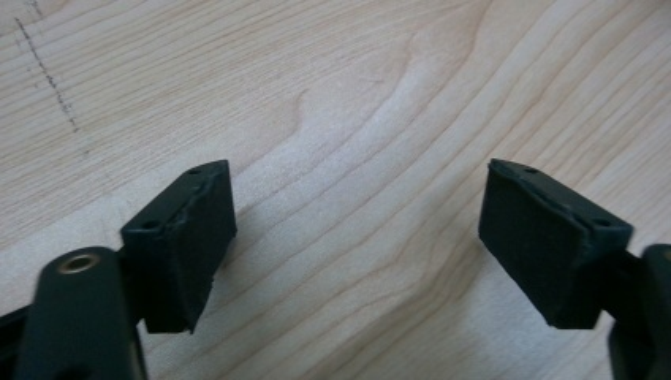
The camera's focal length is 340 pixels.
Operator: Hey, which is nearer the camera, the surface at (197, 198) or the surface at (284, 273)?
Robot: The surface at (197, 198).
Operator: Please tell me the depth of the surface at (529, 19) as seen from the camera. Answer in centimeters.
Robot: 15cm.
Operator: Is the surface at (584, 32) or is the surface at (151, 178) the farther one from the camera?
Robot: The surface at (584, 32).
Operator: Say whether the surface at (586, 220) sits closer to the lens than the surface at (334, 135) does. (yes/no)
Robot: Yes.
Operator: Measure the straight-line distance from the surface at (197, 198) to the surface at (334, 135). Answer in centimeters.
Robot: 6cm.
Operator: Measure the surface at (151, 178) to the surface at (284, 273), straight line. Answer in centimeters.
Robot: 5cm.
